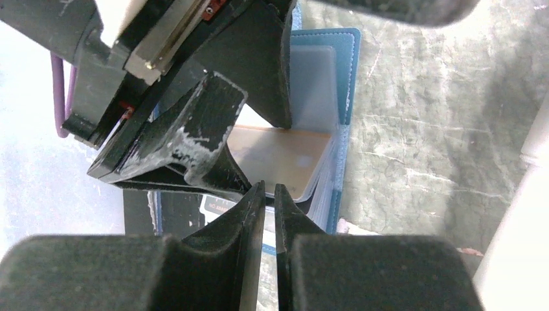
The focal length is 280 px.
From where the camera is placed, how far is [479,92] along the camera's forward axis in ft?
0.48

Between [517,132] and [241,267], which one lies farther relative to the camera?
[517,132]

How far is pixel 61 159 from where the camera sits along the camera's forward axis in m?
0.37

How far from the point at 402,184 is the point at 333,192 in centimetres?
4.2

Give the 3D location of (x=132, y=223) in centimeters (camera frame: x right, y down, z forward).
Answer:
(-15.5, 7.3, 29.4)

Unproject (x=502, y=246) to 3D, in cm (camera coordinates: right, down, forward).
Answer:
(8.3, 3.4, 10.3)

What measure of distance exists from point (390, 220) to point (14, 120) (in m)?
0.55

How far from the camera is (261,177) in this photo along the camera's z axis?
16.4cm

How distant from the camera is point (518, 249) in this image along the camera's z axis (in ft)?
0.32

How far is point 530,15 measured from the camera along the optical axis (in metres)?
0.13

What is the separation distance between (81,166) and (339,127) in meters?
0.33

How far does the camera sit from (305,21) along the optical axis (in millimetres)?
188

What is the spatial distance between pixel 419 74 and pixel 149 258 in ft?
0.55

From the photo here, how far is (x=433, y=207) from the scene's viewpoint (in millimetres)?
160

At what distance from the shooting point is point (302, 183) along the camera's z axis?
0.512 feet

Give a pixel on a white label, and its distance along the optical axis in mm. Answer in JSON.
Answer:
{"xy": [217, 205], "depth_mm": 235}

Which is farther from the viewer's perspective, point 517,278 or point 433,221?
point 433,221

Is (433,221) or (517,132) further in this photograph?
(433,221)
